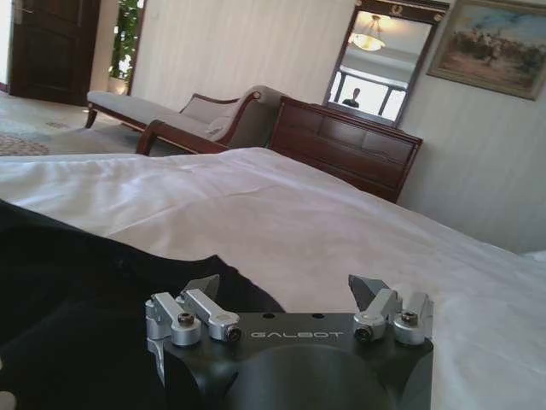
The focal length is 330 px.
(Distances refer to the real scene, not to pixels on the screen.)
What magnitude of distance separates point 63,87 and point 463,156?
450.6cm

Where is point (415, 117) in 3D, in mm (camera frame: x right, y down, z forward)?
(1231, -761, 2817)

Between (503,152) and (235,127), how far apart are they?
2.126m

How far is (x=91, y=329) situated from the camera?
0.751 feet

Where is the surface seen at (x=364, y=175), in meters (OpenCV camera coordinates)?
(0.736, -0.246, 2.589)

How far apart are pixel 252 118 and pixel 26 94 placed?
2.907 metres

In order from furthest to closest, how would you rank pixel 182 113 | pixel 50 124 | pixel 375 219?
pixel 182 113
pixel 50 124
pixel 375 219

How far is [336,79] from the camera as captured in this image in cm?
298.4

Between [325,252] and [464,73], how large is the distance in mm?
2777

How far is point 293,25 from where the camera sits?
3107 mm

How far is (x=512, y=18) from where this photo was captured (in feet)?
8.001

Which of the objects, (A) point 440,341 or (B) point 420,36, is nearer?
(A) point 440,341

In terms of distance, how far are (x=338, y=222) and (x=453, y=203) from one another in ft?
8.368

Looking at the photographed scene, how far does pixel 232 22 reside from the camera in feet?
10.967

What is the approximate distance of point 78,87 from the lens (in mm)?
4261

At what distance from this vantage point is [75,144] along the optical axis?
9.113 ft

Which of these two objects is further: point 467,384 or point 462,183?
point 462,183

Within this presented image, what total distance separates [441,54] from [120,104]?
9.372 feet

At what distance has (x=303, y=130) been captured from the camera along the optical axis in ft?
8.952

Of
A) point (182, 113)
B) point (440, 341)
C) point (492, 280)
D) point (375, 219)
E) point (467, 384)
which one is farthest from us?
point (182, 113)

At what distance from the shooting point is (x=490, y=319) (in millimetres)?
457

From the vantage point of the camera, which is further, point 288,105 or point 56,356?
point 288,105

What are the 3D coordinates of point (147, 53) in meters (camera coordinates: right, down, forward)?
(-1.405, -1.766, 3.806)
